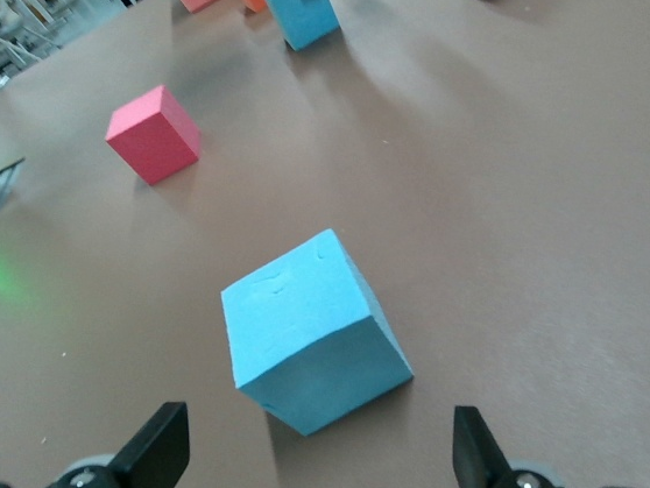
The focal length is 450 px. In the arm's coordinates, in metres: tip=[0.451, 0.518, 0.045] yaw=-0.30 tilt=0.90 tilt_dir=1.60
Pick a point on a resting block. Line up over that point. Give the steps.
Resting block: pixel (313, 347)
Spot straight below the gripper: (376, 457)
Error right in the image ≈ -0.005 m
Error up in the image ≈ 0.029 m
Image right, in the arm's axes = (cos(yaw), sin(yaw)) = (cos(-0.30), sin(-0.30)) = (0.955, -0.296)
Image up, in the arm's axes = (-sin(yaw), cos(yaw)) = (0.296, 0.955)
Move = error right * image right + error up * image up = -0.005 * (0.955, -0.296) + 0.029 * (0.296, 0.955) = (0.004, 0.029) m
Goal = tip + move = (0.451, 0.518) + (0.004, 0.029) = (0.455, 0.547) m
Length of the move = sqrt(0.004^2 + 0.029^2) = 0.029 m
Lined up already (within 0.02 m)? 0.029 >= 0.02, so no
